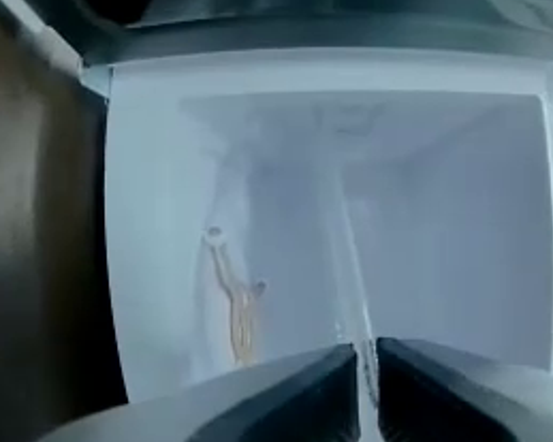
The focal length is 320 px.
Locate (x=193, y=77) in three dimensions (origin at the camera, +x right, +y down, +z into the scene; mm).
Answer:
(-35, -56, 123)

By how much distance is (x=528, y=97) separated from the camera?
0.11 metres

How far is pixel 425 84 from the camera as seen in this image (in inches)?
4.61

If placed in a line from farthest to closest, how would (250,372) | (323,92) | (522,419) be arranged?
(323,92), (250,372), (522,419)

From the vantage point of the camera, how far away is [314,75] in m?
0.12

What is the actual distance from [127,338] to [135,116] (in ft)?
0.29

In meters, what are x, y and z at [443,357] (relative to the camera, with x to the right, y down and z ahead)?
(0.049, 0.044, 0.088)

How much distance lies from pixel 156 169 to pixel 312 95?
0.07 metres

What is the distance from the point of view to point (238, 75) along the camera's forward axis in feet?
0.41

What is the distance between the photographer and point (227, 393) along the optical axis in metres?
0.09

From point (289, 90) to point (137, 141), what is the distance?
0.212ft

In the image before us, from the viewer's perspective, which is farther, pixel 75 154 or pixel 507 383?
pixel 75 154

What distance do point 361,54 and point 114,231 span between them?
12.3cm

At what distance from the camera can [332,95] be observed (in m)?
0.12

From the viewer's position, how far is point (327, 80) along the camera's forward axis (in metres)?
0.12

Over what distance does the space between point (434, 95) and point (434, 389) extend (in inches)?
4.51

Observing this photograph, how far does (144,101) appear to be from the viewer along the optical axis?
126mm

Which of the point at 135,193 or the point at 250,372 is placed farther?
the point at 135,193

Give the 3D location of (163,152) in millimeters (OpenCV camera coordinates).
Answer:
(-49, -28, 137)

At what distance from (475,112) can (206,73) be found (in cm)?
13.6

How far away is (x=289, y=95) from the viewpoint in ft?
0.42

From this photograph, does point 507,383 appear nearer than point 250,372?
Yes

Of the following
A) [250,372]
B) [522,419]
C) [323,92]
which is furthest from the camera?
[323,92]
